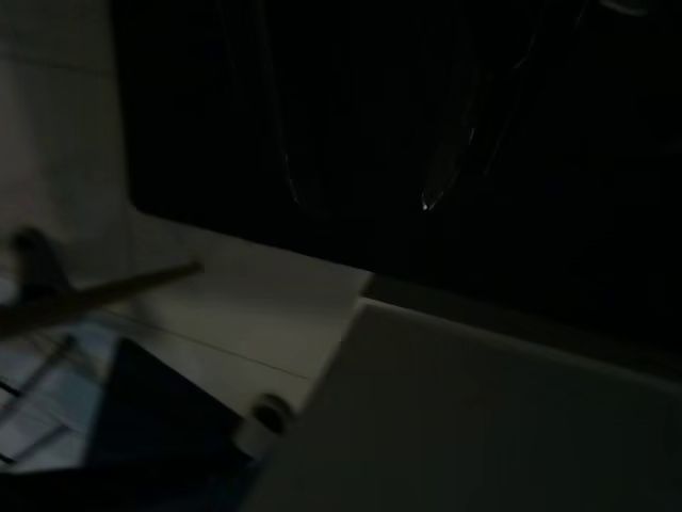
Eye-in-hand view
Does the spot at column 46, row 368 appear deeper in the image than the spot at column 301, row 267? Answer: yes
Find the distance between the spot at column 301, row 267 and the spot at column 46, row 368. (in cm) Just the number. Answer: 76.1
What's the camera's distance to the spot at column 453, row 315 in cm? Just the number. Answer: 67.2
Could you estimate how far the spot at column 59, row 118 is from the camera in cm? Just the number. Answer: 85.2
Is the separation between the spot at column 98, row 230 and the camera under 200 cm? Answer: yes
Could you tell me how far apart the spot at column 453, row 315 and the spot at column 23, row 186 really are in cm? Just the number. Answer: 97.7
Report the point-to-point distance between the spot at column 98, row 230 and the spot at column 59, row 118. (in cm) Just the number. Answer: 23.9
